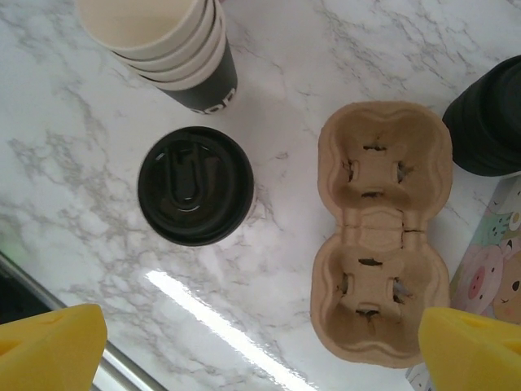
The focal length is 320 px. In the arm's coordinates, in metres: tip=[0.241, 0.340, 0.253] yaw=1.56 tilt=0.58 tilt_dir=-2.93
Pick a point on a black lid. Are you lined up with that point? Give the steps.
Black lid: pixel (196, 175)
Where the gripper would land: (297, 264)
Offset right in the picture ≈ -0.064 m
Offset up in the picture ≈ 0.068 m
Picture right, in the arm's axes = (cos(yaw), sin(yaw)) = (cos(1.56), sin(1.56)) = (0.011, 1.000)
Picture up, in the arm's axes = (-sin(yaw), cos(yaw)) = (-1.000, 0.011)
Move = offset right × picture right + offset up × picture up = -0.064 × (0.011, 1.000) + 0.068 × (-1.000, 0.011) = (-0.069, -0.063) m
Target = tip + move = (0.241, 0.340) + (-0.069, -0.063) = (0.172, 0.277) m
Length of the move = √((-0.069)² + (-0.063)²) = 0.093 m
Lined up (within 0.02 m)? 0.093 ≥ 0.02, so no
